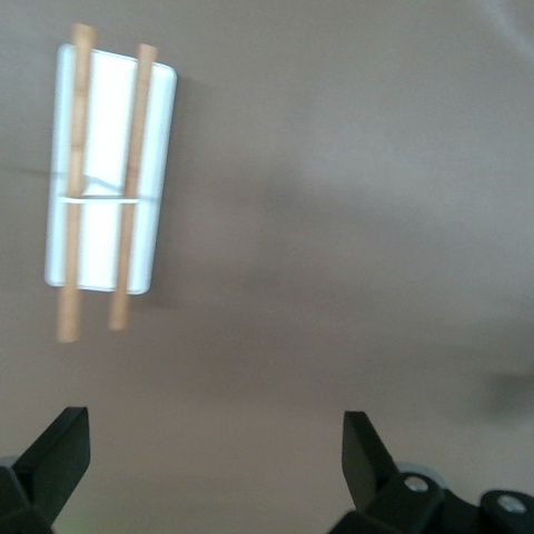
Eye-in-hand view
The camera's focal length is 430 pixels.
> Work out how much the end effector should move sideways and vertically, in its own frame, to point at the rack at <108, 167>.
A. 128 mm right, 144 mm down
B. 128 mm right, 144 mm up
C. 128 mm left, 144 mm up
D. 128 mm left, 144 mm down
C.
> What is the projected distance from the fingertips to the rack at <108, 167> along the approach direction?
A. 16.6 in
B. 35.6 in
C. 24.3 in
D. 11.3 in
D.
